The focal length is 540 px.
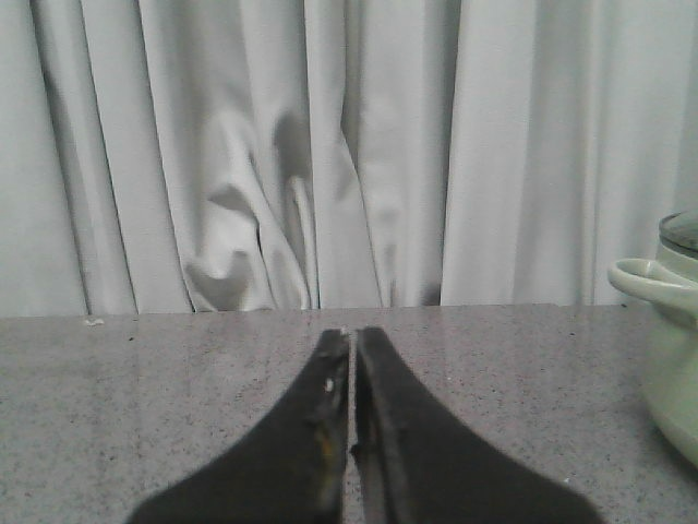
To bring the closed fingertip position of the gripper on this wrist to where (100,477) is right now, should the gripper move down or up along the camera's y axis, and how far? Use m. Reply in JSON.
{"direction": "down", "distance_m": 0.118}

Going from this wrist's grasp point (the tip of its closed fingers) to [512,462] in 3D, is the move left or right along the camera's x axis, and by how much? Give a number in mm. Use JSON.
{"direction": "right", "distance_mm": 22}

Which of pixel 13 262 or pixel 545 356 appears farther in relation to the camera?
pixel 13 262

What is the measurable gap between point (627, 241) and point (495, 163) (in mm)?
184

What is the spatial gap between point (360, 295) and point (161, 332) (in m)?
0.237

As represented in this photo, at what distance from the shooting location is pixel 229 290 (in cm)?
67.0

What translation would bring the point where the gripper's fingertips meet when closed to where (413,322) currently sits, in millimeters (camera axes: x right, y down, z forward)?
(74, 62, 500)

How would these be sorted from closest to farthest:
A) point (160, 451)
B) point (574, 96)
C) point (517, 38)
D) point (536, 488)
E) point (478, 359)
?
point (536, 488) → point (160, 451) → point (478, 359) → point (517, 38) → point (574, 96)

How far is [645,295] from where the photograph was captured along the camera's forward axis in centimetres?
30.6

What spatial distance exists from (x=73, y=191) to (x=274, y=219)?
24.2 cm

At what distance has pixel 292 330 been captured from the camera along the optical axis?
1.986ft

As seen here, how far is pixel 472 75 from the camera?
604 millimetres

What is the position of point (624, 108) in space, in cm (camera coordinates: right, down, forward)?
(30.9, -14.8, 61.1)

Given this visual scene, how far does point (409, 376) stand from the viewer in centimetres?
9.9

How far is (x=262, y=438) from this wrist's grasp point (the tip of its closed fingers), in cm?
4.8

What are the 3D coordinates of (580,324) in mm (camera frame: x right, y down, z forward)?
(253, 92, 592)

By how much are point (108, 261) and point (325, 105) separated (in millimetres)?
325

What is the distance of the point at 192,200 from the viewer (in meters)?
0.654

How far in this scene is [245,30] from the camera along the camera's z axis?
621mm

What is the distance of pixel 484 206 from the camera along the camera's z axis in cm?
63.6

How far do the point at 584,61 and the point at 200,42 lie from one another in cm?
45.0

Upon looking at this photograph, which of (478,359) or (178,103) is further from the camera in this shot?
(178,103)

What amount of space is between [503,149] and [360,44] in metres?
0.208

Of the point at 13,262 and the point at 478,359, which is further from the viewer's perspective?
the point at 13,262

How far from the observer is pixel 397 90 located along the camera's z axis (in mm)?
635

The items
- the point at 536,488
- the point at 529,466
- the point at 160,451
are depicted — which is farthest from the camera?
the point at 160,451

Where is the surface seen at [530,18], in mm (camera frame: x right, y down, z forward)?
(195, -239, 584)
